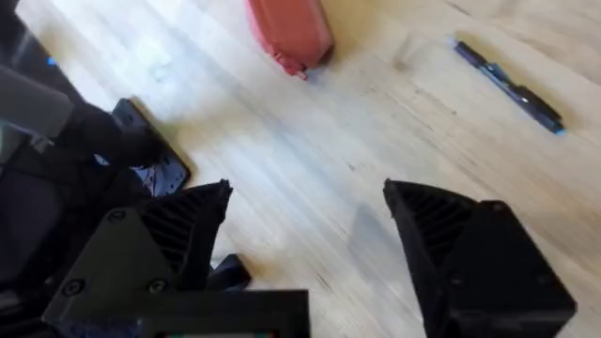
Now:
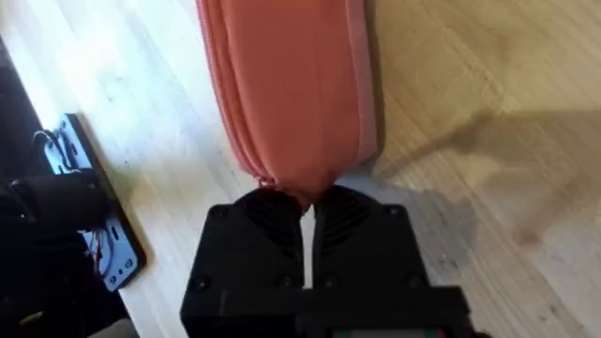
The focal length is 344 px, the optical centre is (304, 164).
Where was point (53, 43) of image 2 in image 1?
[110, 58]
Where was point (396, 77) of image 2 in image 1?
[330, 15]
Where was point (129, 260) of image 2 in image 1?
[179, 174]
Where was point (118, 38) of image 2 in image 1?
[164, 41]
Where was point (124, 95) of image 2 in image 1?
[169, 73]
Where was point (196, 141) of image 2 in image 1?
[223, 83]
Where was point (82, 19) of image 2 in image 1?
[135, 37]
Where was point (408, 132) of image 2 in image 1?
[340, 38]
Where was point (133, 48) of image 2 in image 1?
[175, 44]
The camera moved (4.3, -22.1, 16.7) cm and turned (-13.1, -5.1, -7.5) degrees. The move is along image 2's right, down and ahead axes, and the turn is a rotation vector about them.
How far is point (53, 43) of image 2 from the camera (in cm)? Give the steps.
Same point in image 1: (110, 58)
Lens distortion: small
With the camera's turn undone = (110, 58) rotated by (13.1, 5.1, 7.5) degrees = (151, -54)
Disparity in x = 151 − 53 = 98 px
Pixels from centre = 151 − 304 = -153 px
Depth = (focal length × move right − pixels from centre × move ahead) / disparity = (344 × 4.3 − (-153) × 16.7) / 98 = (1479.2 − (-2555.1)) / 98 = 4034.3 / 98 = 41.2 cm
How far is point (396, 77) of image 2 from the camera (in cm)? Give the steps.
Same point in image 1: (330, 15)
Lens distortion: small
With the camera's turn undone = (330, 15) rotated by (13.1, 5.1, 7.5) degrees = (395, -86)
Disparity in y = -86 − 77 = -163 px
Pixels from centre = -86 − 164 = -250 px
Depth = (focal length × move down − pixels from centre × move ahead) / disparity = (344 × (-22.1) − (-250) × 16.7) / (-163) = (-7602.4 − (-4175)) / (-163) = -3427.4 / (-163) = 21.0 cm
